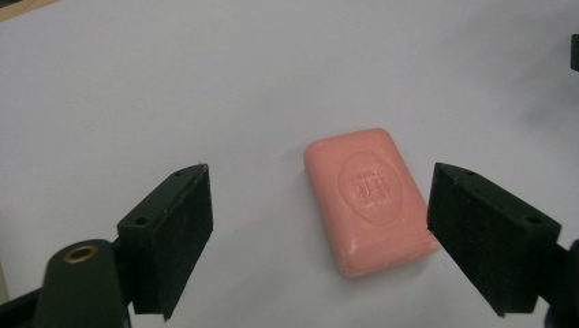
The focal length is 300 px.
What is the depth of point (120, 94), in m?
0.230
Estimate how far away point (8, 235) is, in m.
0.176
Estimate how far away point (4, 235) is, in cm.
17.6
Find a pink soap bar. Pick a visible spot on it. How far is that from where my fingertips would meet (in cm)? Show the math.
Where the fingertips would meet: pixel (314, 183), depth ≈ 11.4 cm
Pink soap bar: pixel (370, 201), depth ≈ 15.2 cm
Forward = object depth − fingertip depth = 15.2 − 11.4 = 3.8 cm
Right of the fingertips ≈ 3.2 cm
Down from the fingertips ≈ 1.2 cm
Total distance = √(forward² + right² + down²) = √(3.8² + 3.2² + 1.2²) = 5.1 cm
